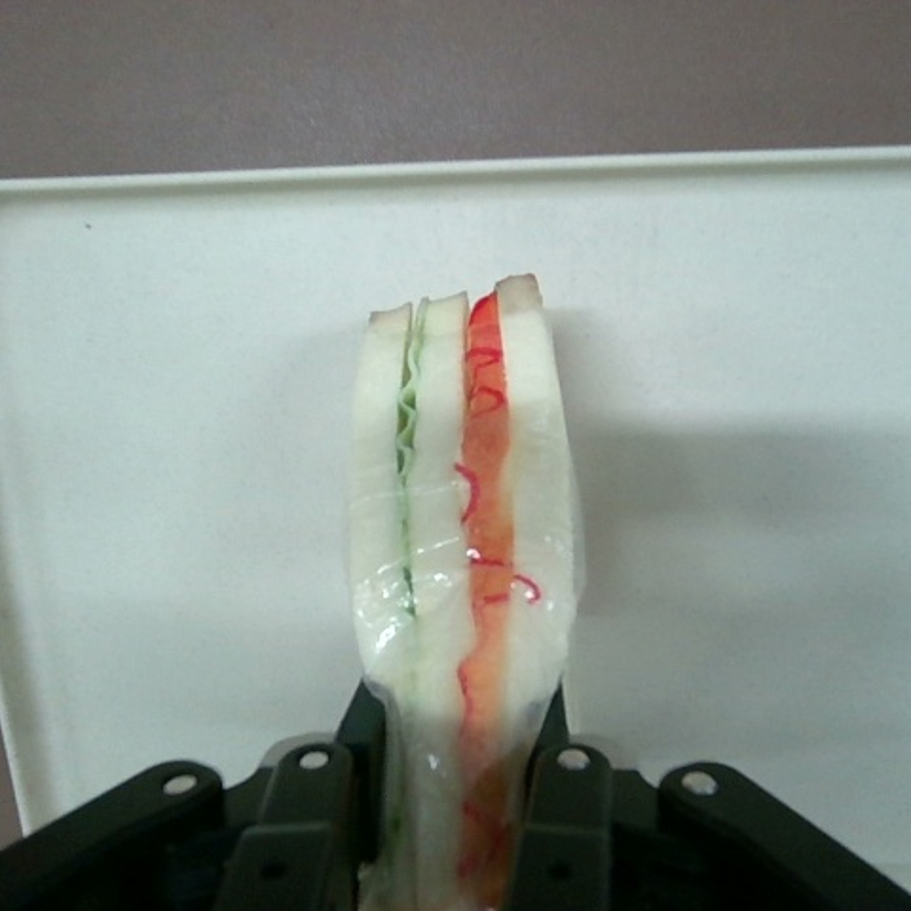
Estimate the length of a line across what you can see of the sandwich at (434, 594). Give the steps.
True size ≈ 4.7 cm
Opposite edges: (352, 597), (578, 591)
Size in pixels = √((578 - 352)² + (597 - 591)²) = 226 px
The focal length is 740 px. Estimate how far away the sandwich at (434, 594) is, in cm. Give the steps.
Distance = focal length × true size / size in pixels = 740 × 4.7 / 226 = 15.4 cm
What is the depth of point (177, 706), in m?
0.271
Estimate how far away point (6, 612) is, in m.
0.266
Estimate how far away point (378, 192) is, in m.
0.229
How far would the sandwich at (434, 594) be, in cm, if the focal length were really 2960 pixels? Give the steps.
Distance = focal length × true size / size in pixels = 2960 × 4.7 / 226 = 61.6 cm
